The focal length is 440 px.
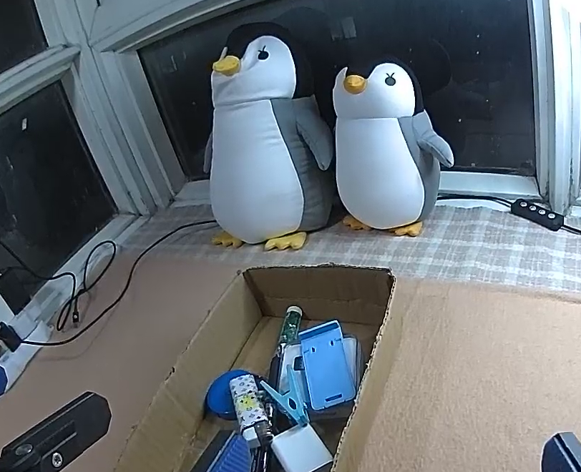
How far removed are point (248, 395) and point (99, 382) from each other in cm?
25.2

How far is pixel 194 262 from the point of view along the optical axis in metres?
0.64

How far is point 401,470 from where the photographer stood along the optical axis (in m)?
0.28

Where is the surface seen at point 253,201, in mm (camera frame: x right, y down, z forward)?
(-49, -46, 577)

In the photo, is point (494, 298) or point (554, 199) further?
point (554, 199)

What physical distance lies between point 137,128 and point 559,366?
776mm

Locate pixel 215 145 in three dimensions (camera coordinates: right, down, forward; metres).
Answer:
(-0.107, -0.125, 0.597)

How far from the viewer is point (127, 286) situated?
65.8cm

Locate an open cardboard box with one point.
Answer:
(371, 394)

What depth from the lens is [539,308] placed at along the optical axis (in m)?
0.36

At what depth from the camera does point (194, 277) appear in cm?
60.8

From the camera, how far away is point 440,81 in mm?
522

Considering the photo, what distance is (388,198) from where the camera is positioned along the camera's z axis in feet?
1.66

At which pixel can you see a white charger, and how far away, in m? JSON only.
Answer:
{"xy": [302, 455], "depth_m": 0.287}

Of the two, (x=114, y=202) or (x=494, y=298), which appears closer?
(x=494, y=298)

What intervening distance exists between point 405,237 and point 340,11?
0.32 m

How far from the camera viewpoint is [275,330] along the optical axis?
0.45 metres

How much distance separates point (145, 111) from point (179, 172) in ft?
0.48

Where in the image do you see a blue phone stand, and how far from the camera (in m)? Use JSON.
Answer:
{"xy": [329, 370], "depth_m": 0.338}

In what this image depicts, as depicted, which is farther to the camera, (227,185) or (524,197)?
(227,185)
